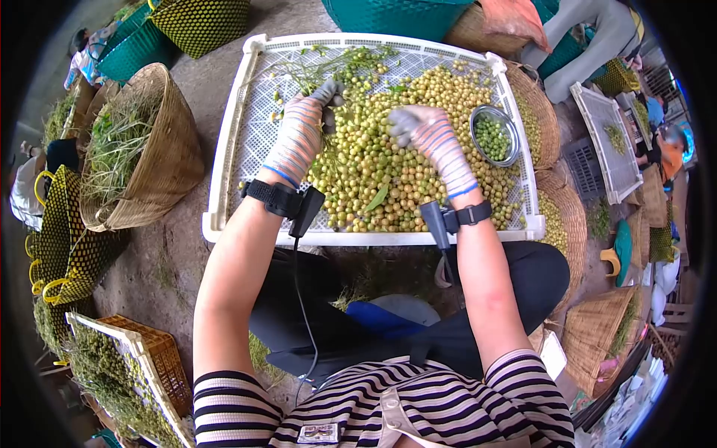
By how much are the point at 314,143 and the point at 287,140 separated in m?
0.04

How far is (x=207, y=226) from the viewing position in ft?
1.33

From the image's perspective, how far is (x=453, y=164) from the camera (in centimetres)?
28.3

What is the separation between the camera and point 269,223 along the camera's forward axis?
0.835ft

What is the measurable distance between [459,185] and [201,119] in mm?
1072

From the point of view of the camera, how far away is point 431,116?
0.947 feet

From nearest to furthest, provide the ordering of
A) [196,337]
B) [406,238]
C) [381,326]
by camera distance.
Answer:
[196,337]
[406,238]
[381,326]

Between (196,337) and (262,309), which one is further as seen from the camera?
(262,309)

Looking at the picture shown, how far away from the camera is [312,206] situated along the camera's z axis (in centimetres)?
30.4

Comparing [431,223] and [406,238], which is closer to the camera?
[431,223]

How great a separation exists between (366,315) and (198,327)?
439mm

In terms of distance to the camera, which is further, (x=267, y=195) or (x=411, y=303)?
(x=411, y=303)

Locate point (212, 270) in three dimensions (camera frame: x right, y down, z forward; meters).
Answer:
(-0.158, 0.056, 0.216)

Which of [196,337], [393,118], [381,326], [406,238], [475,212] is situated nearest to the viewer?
[196,337]

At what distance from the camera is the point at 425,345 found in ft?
1.20

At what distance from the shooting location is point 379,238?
0.44 metres

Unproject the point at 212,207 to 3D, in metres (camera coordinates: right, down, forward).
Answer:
(-0.306, -0.027, 0.428)

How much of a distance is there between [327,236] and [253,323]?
214mm

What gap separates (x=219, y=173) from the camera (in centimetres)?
44.4

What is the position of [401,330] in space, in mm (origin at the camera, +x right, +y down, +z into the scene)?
(123, 291, 545)

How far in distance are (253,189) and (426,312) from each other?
0.52m

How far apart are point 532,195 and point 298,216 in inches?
23.41

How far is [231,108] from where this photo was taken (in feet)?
1.54
